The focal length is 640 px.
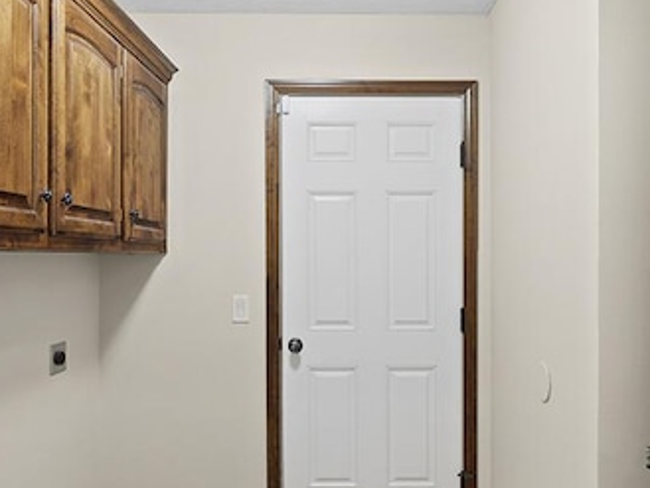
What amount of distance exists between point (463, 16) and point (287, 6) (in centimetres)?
81

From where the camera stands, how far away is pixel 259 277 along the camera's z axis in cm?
297

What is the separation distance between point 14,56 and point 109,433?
75.4 inches

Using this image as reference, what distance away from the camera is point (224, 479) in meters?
2.97

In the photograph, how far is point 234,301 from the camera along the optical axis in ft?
9.77

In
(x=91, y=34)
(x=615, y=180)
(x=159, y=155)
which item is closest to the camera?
(x=615, y=180)

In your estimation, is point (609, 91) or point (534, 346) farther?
point (534, 346)

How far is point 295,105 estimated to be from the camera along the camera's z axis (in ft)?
9.80

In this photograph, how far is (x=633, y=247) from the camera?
1.64m

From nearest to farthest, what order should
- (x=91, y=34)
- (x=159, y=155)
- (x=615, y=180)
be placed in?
(x=615, y=180) → (x=91, y=34) → (x=159, y=155)

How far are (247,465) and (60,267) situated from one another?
1.20 m

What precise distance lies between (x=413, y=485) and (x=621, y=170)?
188 cm

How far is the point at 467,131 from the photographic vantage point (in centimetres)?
291

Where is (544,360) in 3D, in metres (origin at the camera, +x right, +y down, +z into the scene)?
(0.74, 0.39, 2.09)

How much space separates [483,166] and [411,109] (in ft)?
1.39

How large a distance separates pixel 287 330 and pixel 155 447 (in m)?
0.81

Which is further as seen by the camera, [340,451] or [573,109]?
[340,451]

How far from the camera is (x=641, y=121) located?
1.64m

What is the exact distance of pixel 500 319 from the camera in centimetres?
273

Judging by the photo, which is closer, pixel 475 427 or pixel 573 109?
pixel 573 109

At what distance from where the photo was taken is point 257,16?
298cm

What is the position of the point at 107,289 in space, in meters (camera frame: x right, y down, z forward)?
(-0.99, 0.21, 3.01)

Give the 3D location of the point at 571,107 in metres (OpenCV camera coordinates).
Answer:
(0.73, -0.40, 1.83)
